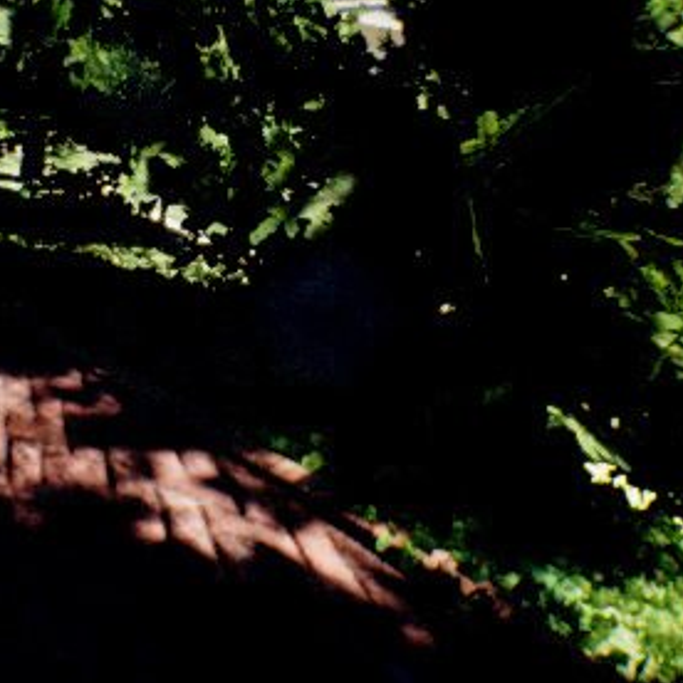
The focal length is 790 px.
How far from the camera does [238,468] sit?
13.9 ft

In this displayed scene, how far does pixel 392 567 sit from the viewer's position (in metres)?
3.92

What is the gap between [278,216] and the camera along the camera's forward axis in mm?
4173

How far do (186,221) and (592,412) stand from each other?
8.86ft

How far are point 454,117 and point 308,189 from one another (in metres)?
0.98

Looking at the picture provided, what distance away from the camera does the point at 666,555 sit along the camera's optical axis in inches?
180

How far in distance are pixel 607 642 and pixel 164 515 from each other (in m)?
1.98

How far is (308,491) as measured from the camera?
4138 mm

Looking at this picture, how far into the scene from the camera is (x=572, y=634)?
3790mm

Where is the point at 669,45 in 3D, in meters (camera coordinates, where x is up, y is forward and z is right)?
(1.74, 4.70, 1.86)

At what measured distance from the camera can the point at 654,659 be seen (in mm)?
3980

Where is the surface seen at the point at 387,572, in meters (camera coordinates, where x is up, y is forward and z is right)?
(-0.98, 3.87, 0.16)

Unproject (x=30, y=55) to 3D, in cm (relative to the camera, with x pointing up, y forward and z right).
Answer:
(463, 1170, -508)

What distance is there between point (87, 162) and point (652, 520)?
1833 cm

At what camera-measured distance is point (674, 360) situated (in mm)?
4363

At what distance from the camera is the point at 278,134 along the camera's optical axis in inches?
154

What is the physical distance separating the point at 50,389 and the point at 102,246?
14.9ft
